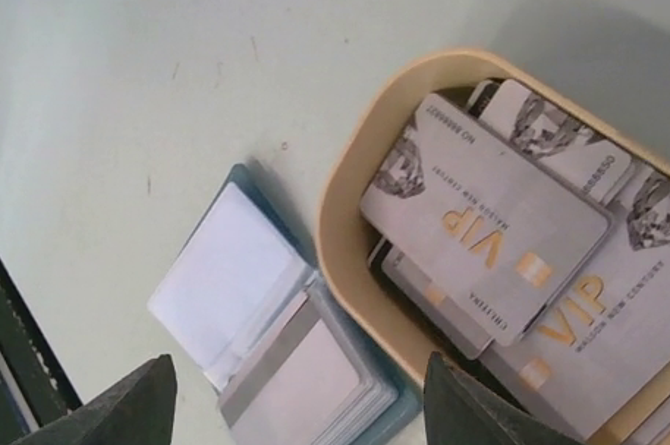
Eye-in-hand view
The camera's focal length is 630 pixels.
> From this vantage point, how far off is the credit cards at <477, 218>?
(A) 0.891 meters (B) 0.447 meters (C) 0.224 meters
C
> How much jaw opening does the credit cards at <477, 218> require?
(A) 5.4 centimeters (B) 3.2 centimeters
A
